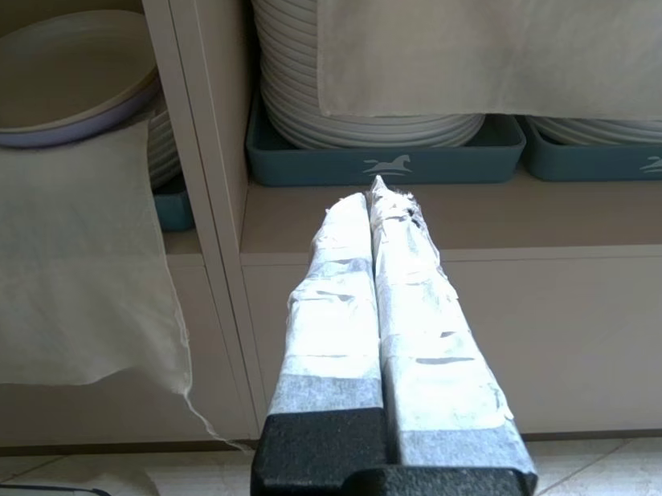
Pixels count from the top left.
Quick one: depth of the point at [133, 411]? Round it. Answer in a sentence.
That's 62 centimetres.
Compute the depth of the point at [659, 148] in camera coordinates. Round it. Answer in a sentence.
The camera is 47 centimetres from the point at [659, 148].
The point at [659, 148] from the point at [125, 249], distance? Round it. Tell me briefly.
Roughly 48 centimetres in a straight line.
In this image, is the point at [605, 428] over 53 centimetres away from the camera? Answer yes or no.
Yes.
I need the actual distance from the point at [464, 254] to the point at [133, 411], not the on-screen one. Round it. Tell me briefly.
Around 44 centimetres, point to point.
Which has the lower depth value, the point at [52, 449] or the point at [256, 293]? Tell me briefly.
The point at [256, 293], it seems.
